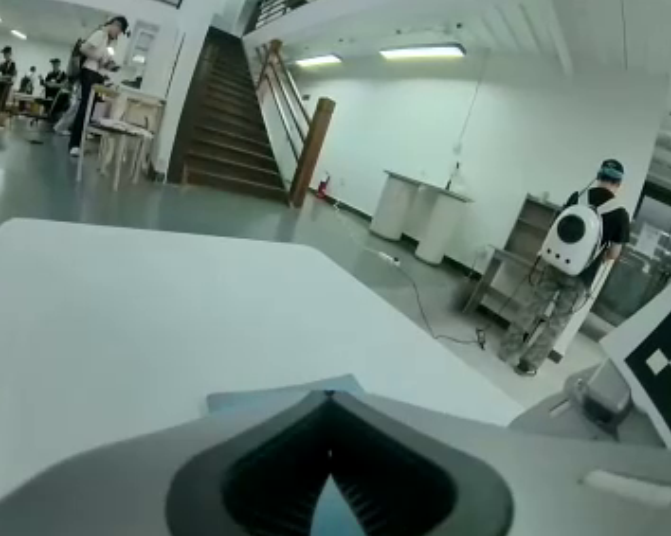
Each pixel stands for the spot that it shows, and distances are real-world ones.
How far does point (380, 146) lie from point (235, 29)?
389.7cm

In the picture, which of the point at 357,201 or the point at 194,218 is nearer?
the point at 194,218

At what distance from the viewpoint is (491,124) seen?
2.51m

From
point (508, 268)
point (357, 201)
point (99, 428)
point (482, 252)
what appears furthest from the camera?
point (357, 201)

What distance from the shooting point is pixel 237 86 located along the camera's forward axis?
3.50 metres

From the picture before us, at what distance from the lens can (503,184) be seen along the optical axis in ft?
8.14

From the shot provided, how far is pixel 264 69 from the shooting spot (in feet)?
11.58

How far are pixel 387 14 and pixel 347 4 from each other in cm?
50.5

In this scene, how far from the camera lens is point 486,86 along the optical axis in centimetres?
249.5

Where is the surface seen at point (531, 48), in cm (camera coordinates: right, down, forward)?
(196.9, -213.8, 206.3)

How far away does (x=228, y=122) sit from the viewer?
305.5 centimetres

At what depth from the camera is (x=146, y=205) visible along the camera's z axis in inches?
61.95

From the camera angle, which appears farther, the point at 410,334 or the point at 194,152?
the point at 194,152

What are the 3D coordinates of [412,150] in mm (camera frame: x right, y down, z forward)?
(902, -1363, 3123)

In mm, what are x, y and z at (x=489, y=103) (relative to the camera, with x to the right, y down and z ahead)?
(1612, -1681, 2495)

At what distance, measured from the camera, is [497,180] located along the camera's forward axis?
251.6 cm

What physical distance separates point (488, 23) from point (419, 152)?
152.7 cm

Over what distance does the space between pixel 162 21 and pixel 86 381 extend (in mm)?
5853

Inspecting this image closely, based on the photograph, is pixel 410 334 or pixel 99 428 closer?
pixel 99 428

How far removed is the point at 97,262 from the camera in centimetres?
30.1

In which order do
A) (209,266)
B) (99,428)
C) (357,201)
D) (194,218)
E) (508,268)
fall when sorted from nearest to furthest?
(99,428)
(209,266)
(194,218)
(508,268)
(357,201)

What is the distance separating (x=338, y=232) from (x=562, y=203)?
6.752 ft
